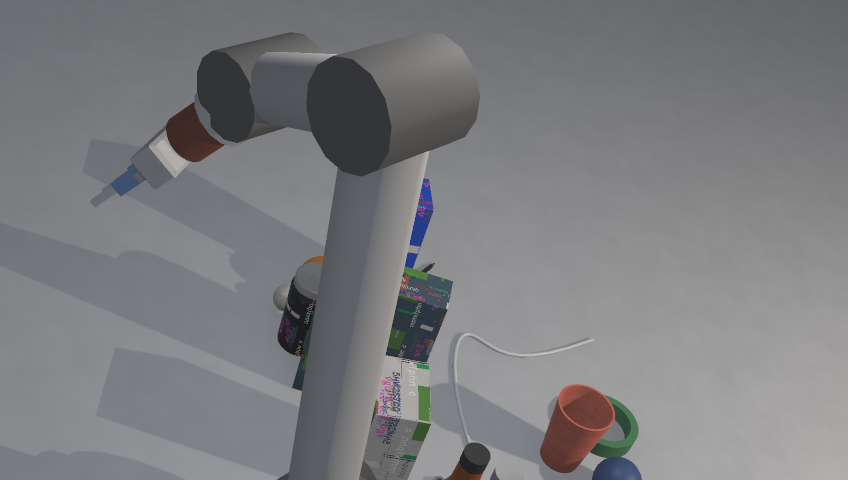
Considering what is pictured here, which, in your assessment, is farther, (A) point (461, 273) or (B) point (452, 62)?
(A) point (461, 273)

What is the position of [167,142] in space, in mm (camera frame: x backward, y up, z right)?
(-1186, 109, -288)

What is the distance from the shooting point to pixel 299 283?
1.413 meters

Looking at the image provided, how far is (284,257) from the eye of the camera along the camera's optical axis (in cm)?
163.5

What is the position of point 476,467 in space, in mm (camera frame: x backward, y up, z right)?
(-1125, -242, 56)

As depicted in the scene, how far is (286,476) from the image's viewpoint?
1.151 metres

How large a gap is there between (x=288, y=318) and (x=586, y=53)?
1.266m

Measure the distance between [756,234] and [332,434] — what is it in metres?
1.263

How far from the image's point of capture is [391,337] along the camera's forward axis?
135.5 cm

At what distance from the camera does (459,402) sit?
4.908 ft

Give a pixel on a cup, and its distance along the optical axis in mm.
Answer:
(571, 437), 1400 mm

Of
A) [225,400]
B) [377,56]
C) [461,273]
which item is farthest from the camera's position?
[461,273]

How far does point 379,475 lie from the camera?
1.295 meters

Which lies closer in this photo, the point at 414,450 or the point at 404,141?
the point at 404,141

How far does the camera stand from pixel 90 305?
4.769ft

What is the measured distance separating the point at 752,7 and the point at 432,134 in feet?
7.671

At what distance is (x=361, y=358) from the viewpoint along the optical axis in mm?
998

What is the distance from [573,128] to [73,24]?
995 mm
